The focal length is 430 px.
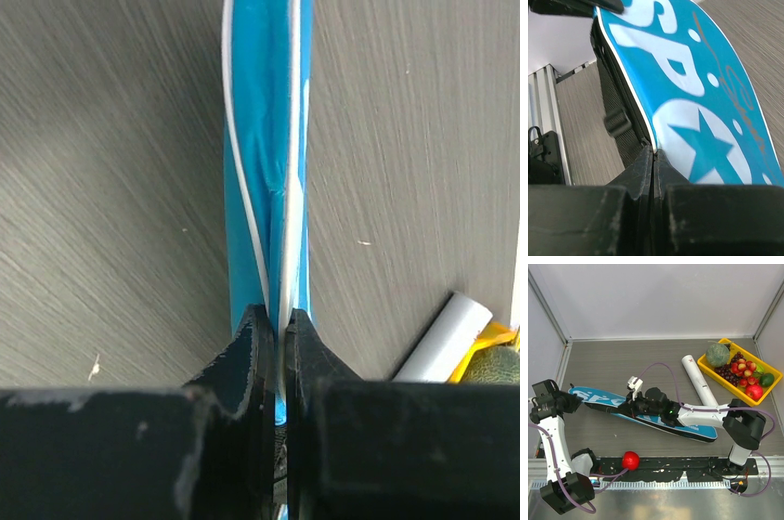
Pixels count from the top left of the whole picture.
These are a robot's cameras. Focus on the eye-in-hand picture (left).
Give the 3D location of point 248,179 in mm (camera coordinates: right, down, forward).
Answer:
(-3, -26, 137)

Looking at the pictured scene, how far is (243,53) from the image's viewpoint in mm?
137

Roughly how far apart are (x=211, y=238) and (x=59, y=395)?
1.013 feet

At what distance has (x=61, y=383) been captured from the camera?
319mm

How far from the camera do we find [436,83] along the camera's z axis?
1.373 feet

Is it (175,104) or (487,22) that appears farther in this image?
(487,22)

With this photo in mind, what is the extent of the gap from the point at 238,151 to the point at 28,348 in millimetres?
235

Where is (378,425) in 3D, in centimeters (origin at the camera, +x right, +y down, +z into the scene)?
(0.9, 1.3, 3.2)

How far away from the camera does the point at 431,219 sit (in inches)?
20.66

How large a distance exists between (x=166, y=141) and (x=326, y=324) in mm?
288

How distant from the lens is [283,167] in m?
0.132

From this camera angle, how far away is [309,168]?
1.215 ft

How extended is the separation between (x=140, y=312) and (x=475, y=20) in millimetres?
428

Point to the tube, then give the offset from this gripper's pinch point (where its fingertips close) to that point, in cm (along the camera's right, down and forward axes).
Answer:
(441, 338), offset (26.7, 9.9, 47.3)

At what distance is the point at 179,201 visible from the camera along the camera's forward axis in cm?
31.2

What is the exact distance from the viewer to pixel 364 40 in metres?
0.345

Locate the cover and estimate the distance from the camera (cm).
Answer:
[265,163], 13.6 cm

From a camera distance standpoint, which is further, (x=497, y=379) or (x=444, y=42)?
(x=497, y=379)
